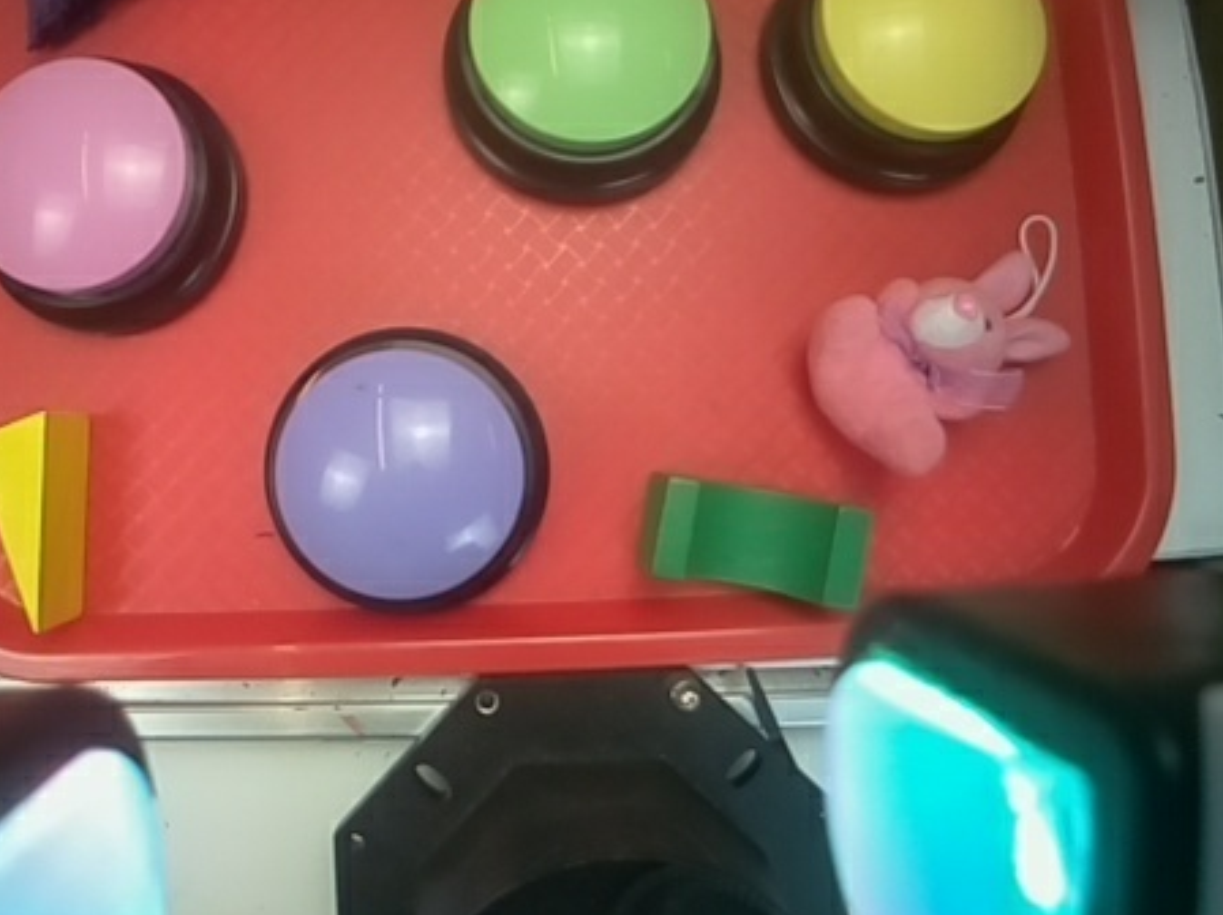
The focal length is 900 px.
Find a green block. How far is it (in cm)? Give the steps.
Location: (758, 537)
Opposite edges: (646, 523), (866, 561)
Size in the image = sqrt((866 - 646)^2 + (561 - 523)^2) = 223 px
Physical size: about 6.4 cm
Distance from the camera = focal length * physical size / size in the image = 900 * 6.4 / 223 = 25.8 cm
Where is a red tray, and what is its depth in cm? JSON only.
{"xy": [491, 633], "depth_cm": 27.0}
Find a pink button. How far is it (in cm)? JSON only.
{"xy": [102, 191], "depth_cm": 26.0}
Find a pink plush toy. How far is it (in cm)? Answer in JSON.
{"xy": [911, 374], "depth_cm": 26.4}
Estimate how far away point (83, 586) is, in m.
0.281
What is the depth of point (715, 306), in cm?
29.2
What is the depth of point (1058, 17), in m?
0.299
